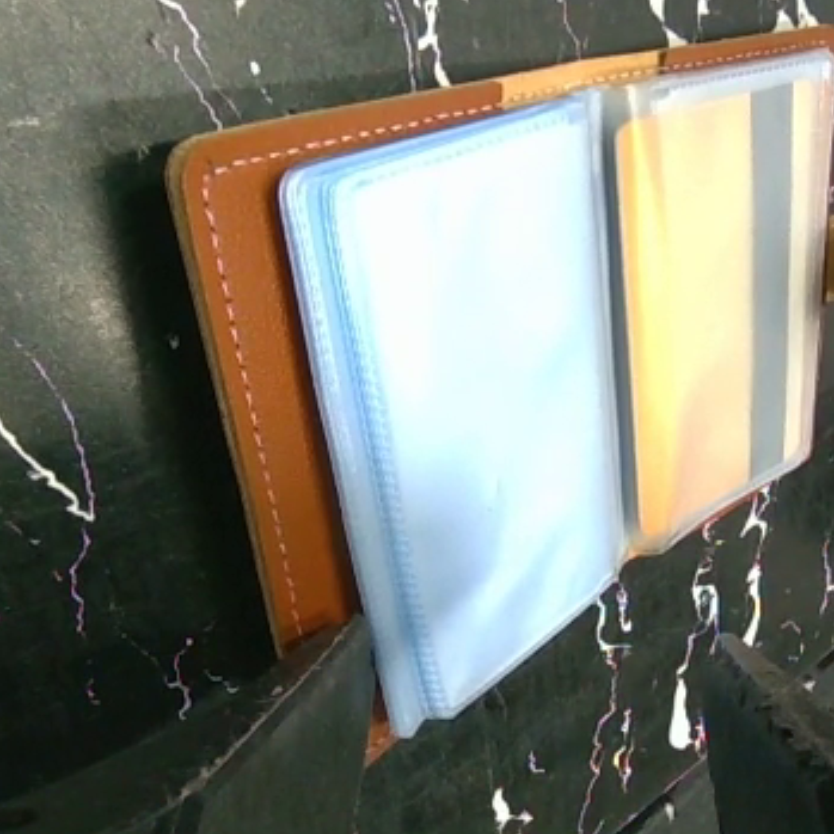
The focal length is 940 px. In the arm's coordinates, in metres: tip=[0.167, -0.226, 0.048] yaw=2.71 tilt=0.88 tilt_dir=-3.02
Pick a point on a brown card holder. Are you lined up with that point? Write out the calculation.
Brown card holder: at (223, 175)
Where the gripper would land if lowered straight down: (463, 608)
Gap right in the picture: about -0.029 m
Gap up in the picture: about 0.070 m
Picture right, in the arm's axes = (cos(yaw), sin(yaw)) = (cos(2.71), sin(2.71)) = (-0.908, 0.418)
Picture up, in the arm's axes = (-sin(yaw), cos(yaw)) = (-0.418, -0.908)
Move = gap right * picture right + gap up * picture up = -0.029 * (-0.908, 0.418) + 0.070 * (-0.418, -0.908) = (-0.003, -0.076) m
Goal = tip + move = (0.167, -0.226) + (-0.003, -0.076) = (0.164, -0.302) m
Length of the move = sqrt((-0.003)^2 + (-0.076)^2) = 0.076 m
Lined up (within 0.02 m)? 0.076 >= 0.02, so no
